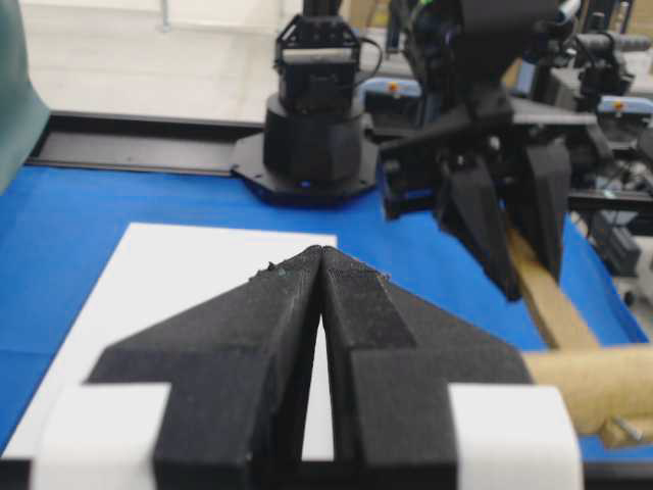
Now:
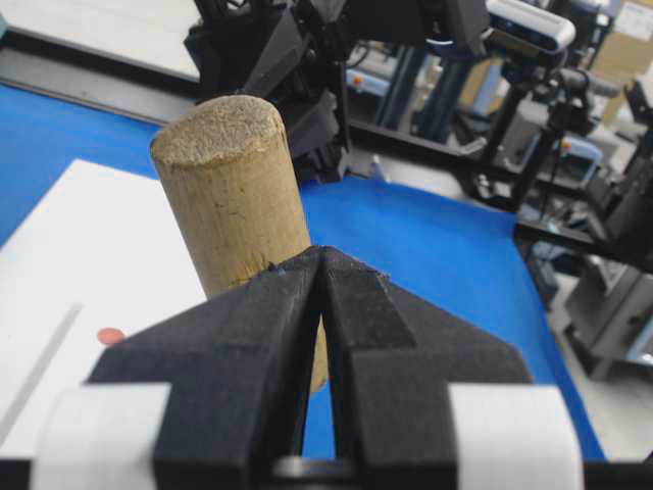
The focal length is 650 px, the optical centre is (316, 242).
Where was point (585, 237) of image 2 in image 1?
[645, 196]
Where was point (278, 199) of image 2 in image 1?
moved
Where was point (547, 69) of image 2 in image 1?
[560, 41]
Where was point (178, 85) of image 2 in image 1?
[215, 132]
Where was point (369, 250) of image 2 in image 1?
[424, 253]
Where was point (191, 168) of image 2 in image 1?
moved
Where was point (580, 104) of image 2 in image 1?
[608, 65]
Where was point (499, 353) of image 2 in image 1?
on the gripper
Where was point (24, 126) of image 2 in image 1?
[81, 201]
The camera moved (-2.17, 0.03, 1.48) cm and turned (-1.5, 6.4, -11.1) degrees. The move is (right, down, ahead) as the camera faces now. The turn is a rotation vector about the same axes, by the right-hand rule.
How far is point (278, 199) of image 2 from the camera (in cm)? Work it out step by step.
Match in image 1: it moved, so can't triangulate
Estimated depth ≈ 21.8 cm
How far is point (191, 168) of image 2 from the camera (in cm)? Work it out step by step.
Match in image 1: it moved, so can't triangulate
Estimated depth ≈ 20.3 cm
